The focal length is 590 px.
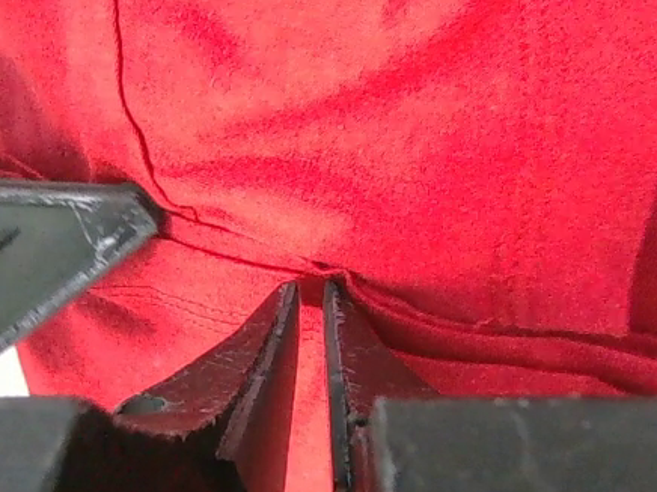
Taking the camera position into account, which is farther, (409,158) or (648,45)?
(409,158)

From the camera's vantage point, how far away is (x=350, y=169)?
135 mm

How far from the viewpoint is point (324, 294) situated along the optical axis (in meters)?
0.144

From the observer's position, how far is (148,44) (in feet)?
0.509

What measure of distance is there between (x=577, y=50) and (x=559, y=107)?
0.035 feet

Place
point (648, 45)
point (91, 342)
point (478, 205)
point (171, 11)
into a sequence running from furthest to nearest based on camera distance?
point (91, 342) → point (171, 11) → point (478, 205) → point (648, 45)

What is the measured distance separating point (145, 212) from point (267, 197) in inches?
1.62

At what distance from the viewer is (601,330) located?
0.401 feet

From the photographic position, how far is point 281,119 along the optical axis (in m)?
0.141

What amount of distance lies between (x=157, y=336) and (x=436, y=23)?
0.443ft

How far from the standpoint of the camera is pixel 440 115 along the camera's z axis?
0.397ft

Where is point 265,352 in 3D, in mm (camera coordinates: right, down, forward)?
(-11, 19, 109)

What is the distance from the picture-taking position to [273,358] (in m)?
0.111

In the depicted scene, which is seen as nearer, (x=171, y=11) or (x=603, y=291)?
(x=603, y=291)

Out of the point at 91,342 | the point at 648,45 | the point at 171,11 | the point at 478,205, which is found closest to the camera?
the point at 648,45

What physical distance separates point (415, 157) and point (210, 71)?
2.28 inches

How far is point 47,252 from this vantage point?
161mm

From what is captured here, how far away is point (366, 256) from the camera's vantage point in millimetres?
139

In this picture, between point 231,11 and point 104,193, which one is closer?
point 231,11

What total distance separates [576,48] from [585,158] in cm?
2.0

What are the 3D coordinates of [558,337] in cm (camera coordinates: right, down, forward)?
(5.0, 2.0, 12.8)

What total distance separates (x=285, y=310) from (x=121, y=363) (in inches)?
4.73

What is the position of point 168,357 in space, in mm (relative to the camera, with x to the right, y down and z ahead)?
(-54, 37, 201)
